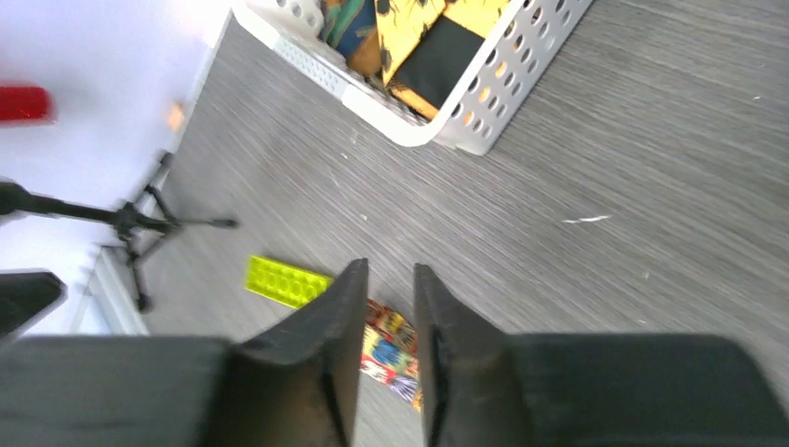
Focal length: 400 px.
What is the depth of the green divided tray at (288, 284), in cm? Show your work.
Physical size ~ 3.3 cm
Edges: (280, 302), (291, 266)
Size in the image = sqrt((291 - 280)**2 + (302 - 266)**2) = 38 px
Distance from the camera = focal length * physical size / size in the image = 400 * 3.3 / 38 = 34.7 cm
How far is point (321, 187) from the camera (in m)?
0.35
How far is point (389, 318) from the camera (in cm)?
28.8
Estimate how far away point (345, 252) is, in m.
0.33
